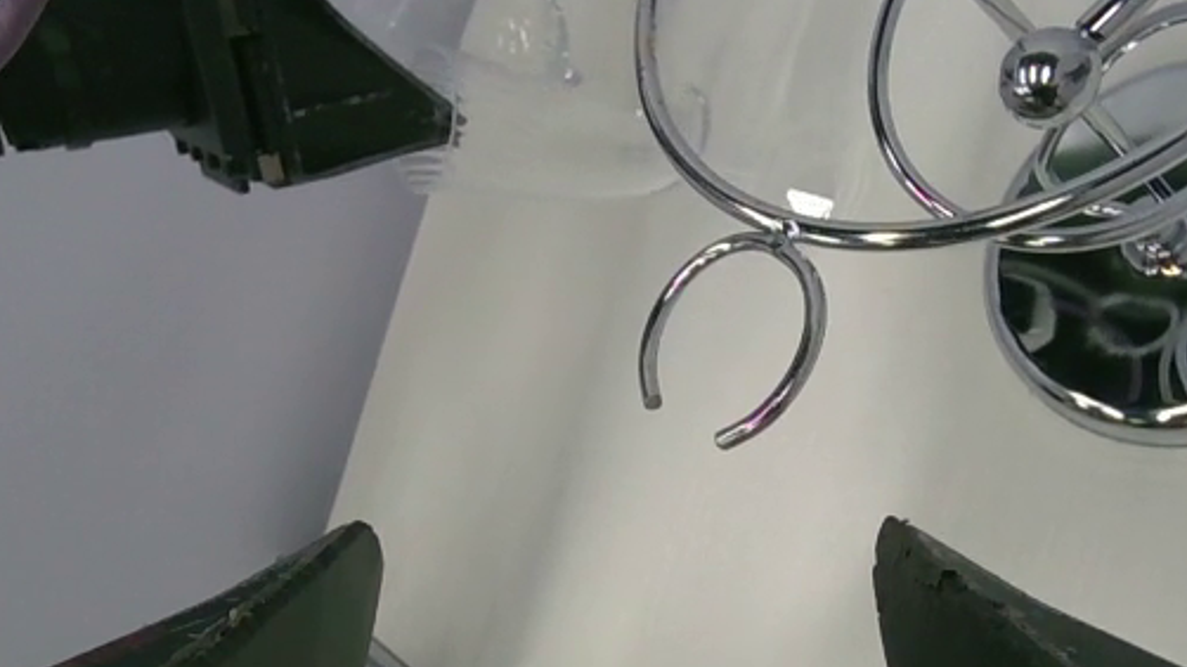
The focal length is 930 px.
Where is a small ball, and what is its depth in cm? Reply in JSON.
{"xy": [1053, 67], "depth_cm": 12.7}
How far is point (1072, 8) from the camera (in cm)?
40.4
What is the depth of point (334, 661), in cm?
12.5
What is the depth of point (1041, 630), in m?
0.099
